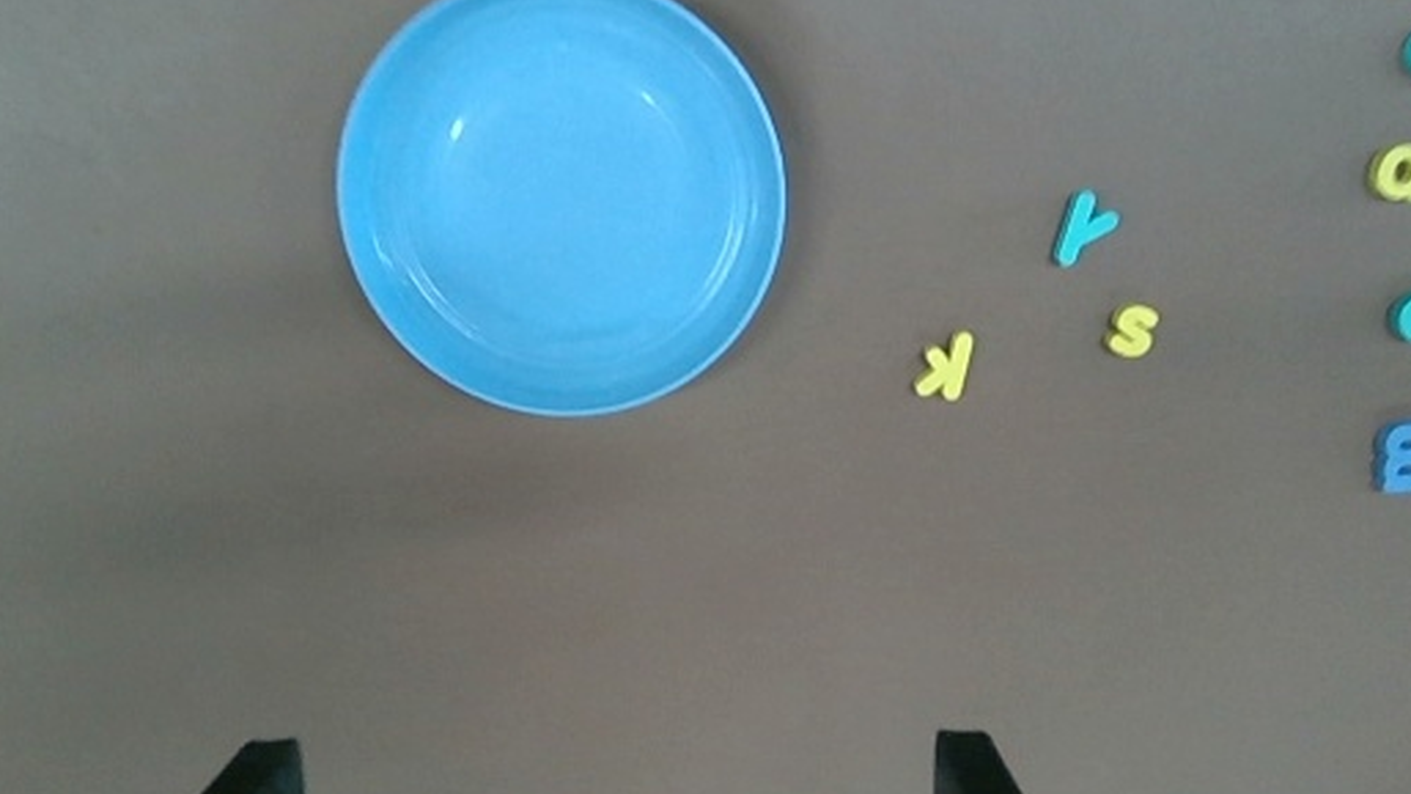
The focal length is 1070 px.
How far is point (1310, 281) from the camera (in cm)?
50.8
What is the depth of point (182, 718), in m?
0.564
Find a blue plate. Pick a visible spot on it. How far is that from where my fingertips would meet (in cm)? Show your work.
Where the fingertips would meet: pixel (625, 755), depth: about 16.4 cm
Blue plate: pixel (564, 188), depth: about 48.7 cm
Forward = object depth - fingertip depth = 48.7 - 16.4 = 32.3 cm
Right of the fingertips: about -4.8 cm
Down from the fingertips: about -13.7 cm
Total distance = sqrt(forward^2 + right^2 + down^2) = sqrt(32.3^2 + (-4.8)^2 + (-13.7)^2) = 35.4 cm
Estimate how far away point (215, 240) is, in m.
0.497
